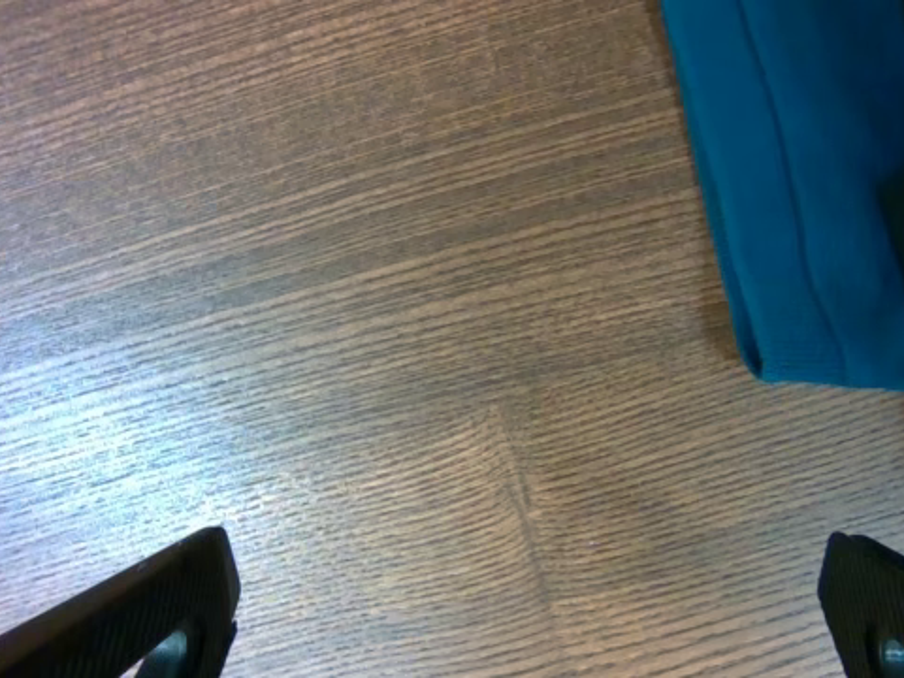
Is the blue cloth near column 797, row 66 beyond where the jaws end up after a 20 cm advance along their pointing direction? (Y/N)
N

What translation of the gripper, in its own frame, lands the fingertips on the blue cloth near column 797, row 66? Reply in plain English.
It's 6.5 cm right, 7.0 cm up and 10.1 cm forward in the gripper's frame.

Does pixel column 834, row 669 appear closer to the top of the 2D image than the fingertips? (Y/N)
N.

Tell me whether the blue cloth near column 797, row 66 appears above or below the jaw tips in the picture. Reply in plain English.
The blue cloth near column 797, row 66 appears above the jaw tips in the picture.

